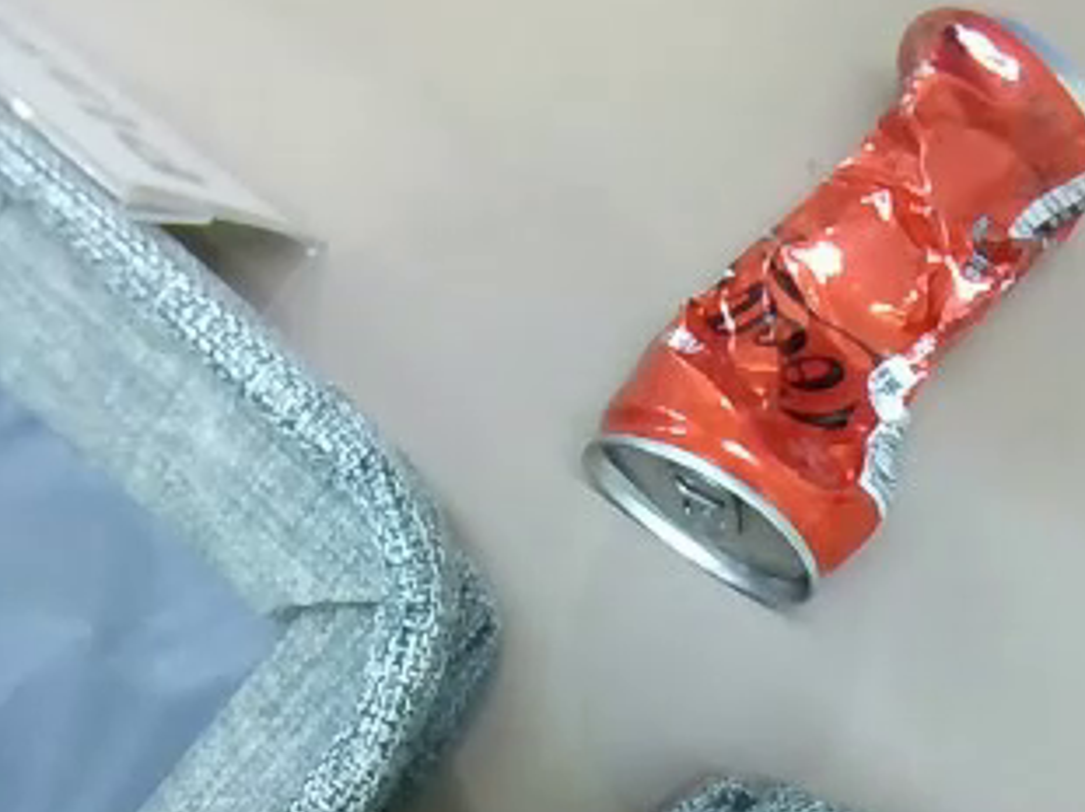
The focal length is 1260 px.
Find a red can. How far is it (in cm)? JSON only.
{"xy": [747, 442], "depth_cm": 23.1}
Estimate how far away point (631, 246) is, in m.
0.273
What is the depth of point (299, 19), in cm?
27.0
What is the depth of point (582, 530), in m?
0.262
